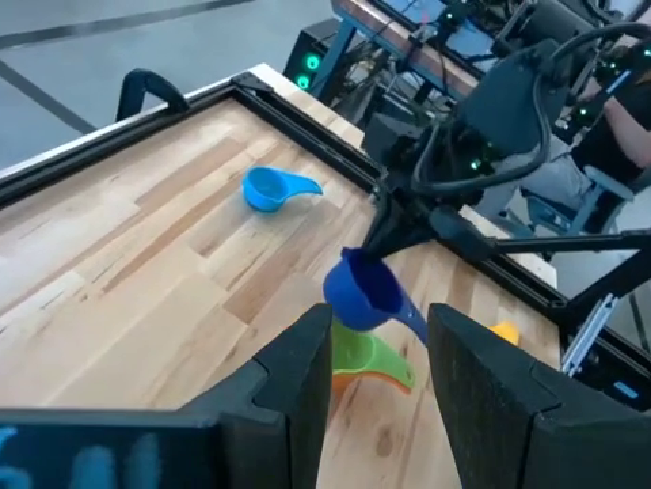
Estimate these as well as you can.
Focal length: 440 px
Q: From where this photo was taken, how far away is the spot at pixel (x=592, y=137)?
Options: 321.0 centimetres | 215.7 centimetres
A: 215.7 centimetres
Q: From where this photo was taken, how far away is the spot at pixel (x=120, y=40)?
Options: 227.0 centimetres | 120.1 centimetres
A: 227.0 centimetres
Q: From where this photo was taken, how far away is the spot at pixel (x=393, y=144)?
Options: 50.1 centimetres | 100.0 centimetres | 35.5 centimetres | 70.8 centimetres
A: 35.5 centimetres
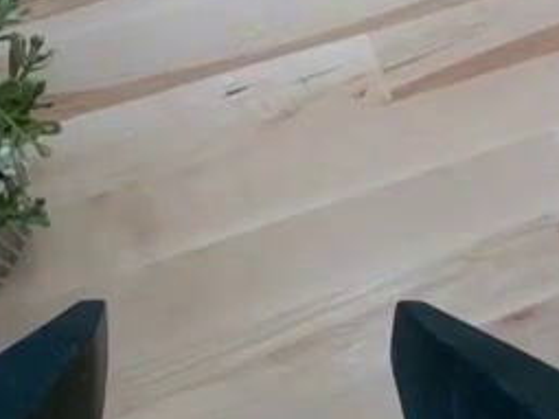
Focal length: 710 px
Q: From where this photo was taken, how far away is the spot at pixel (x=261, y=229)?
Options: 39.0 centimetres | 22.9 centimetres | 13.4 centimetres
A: 39.0 centimetres
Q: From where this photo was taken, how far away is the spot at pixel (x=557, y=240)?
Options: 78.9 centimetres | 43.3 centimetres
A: 43.3 centimetres
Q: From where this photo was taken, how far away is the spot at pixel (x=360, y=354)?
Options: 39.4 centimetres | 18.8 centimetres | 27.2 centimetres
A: 39.4 centimetres
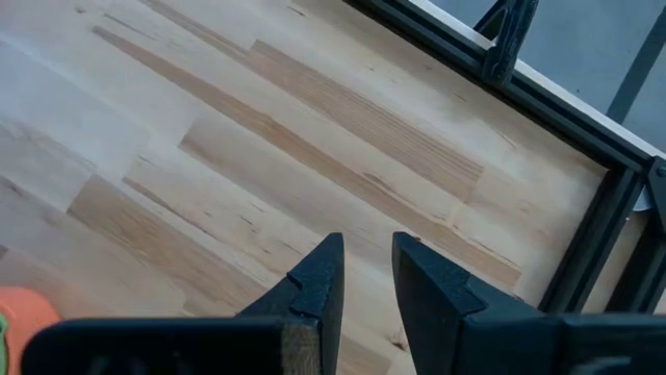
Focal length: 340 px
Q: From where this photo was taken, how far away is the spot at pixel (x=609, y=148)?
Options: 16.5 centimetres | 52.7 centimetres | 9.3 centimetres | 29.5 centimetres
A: 29.5 centimetres
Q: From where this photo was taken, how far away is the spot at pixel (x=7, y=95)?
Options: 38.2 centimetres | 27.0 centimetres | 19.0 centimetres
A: 27.0 centimetres
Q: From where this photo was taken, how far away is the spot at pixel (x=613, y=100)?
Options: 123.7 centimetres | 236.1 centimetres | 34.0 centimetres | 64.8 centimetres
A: 123.7 centimetres
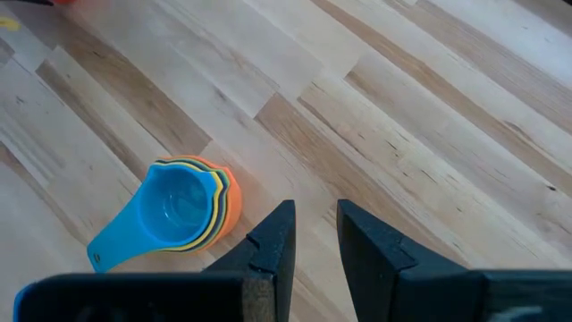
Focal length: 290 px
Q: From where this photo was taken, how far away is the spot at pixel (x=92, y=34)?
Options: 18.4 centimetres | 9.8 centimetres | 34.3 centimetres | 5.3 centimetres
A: 34.3 centimetres
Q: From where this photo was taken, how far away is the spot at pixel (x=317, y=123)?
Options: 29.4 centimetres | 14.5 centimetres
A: 29.4 centimetres
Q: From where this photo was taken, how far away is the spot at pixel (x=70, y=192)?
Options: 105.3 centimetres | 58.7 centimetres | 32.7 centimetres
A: 32.7 centimetres
